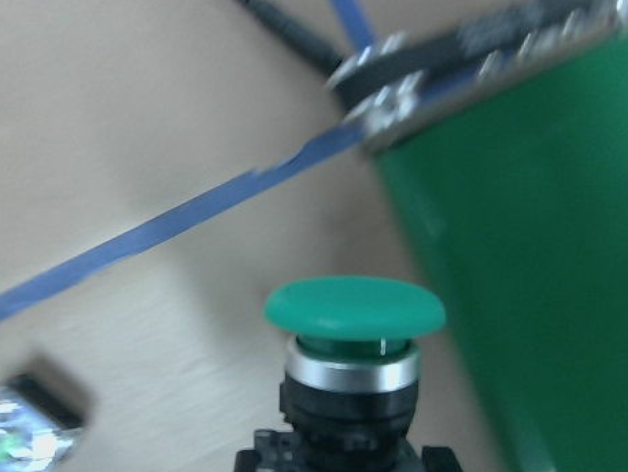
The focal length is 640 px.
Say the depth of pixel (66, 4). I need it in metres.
0.255
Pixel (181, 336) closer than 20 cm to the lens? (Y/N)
N
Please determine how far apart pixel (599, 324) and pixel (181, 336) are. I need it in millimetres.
153
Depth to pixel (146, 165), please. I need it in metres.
0.256
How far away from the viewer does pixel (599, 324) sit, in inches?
7.5
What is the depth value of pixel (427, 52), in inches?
7.8
